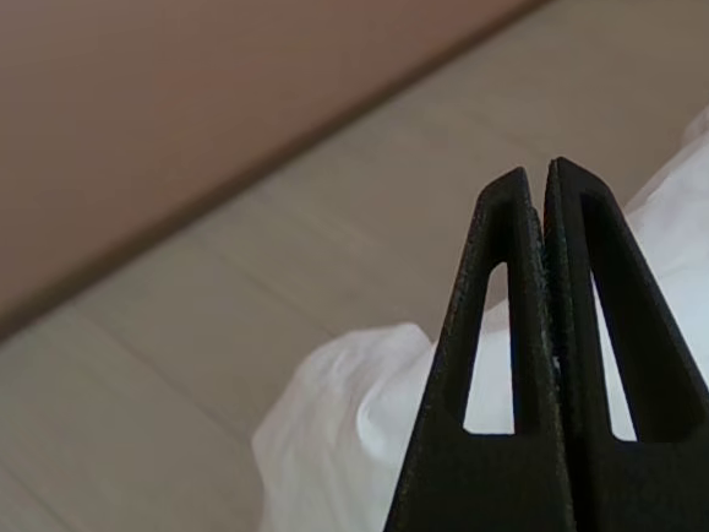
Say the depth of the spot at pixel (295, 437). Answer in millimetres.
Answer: The distance from the camera to the spot at pixel (295, 437) is 569 millimeters.
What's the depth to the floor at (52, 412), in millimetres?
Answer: The floor at (52, 412) lies at roughly 1025 millimeters from the camera.
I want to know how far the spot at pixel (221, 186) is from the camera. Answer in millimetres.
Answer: The distance from the camera to the spot at pixel (221, 186) is 1260 millimeters.
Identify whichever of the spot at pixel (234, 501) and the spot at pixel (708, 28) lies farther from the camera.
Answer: From the camera's viewpoint, the farther of the spot at pixel (234, 501) and the spot at pixel (708, 28) is the spot at pixel (708, 28).
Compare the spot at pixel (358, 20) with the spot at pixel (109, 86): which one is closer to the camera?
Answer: Of the spot at pixel (358, 20) and the spot at pixel (109, 86), the shallower in depth is the spot at pixel (109, 86).
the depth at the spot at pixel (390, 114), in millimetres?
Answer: Measured from the camera, the spot at pixel (390, 114) is 1423 millimeters away.
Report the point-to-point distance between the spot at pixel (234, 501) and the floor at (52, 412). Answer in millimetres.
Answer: A straight line from the spot at pixel (234, 501) to the floor at (52, 412) would be 258 millimeters long.
